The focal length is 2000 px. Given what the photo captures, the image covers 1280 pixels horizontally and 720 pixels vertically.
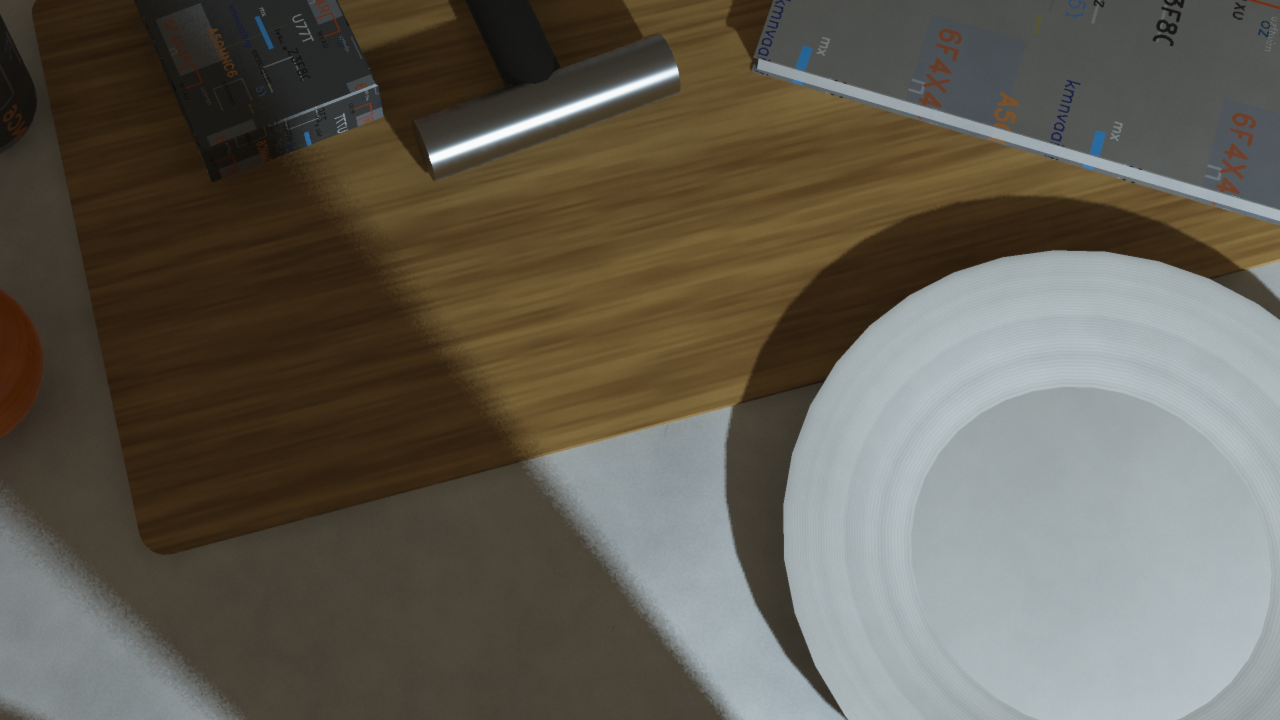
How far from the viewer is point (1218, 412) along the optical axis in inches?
31.33

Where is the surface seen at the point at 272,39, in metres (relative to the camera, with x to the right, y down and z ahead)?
(-0.152, -0.132, 0.824)

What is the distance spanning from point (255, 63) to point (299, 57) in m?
0.018

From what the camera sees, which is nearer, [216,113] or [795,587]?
[795,587]

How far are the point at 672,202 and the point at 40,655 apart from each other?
30.8cm

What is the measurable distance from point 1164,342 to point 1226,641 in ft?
0.400

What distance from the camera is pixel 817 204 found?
832 mm

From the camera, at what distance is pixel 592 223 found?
0.826 metres

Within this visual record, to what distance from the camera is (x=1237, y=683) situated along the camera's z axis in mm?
756

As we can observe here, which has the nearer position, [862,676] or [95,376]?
[862,676]

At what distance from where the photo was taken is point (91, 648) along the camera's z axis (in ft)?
2.470

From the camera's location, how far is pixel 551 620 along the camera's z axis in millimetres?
762

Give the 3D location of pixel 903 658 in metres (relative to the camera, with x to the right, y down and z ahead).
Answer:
(0.099, 0.112, 0.750)

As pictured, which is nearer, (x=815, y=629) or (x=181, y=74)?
(x=815, y=629)

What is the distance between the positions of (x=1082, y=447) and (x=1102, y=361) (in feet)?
0.123

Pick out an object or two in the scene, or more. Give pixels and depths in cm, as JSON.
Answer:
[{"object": "hammer", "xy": [539, 91], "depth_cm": 81.9}]

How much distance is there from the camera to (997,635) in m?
0.761

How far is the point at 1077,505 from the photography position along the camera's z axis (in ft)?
2.567
